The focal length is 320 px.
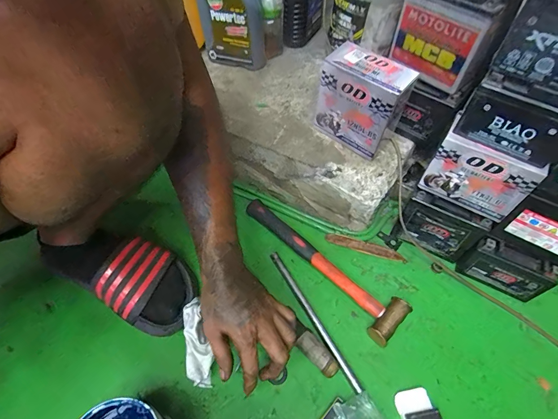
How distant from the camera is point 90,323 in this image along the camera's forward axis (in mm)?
474

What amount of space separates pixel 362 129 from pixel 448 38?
0.156 m

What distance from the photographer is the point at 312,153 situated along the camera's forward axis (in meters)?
0.542

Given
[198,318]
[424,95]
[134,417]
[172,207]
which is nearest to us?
[134,417]

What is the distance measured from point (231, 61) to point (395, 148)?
15.38 inches

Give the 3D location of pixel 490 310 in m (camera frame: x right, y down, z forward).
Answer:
(0.331, 0.159, 0.514)

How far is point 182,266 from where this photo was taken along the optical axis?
499 mm

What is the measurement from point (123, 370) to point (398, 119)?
563 millimetres

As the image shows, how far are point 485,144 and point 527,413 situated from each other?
14.38 inches

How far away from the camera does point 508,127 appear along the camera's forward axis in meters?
0.377

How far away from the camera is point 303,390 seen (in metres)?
0.436

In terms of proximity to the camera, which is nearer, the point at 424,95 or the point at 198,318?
the point at 198,318

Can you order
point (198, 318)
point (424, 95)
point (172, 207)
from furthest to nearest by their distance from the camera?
point (172, 207), point (424, 95), point (198, 318)

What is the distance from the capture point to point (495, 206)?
443 millimetres

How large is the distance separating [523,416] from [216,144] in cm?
53.8

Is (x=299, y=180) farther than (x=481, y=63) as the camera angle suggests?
Yes

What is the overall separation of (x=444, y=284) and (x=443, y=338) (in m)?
0.091

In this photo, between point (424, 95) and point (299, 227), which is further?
point (299, 227)

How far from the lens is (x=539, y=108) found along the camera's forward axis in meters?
0.350

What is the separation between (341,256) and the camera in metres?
0.555

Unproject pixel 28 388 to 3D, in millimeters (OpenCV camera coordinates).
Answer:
(-334, 238, 415)

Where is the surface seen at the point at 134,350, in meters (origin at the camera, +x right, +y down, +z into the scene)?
(-0.207, 0.201, 0.450)

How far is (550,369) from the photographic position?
18.67 inches
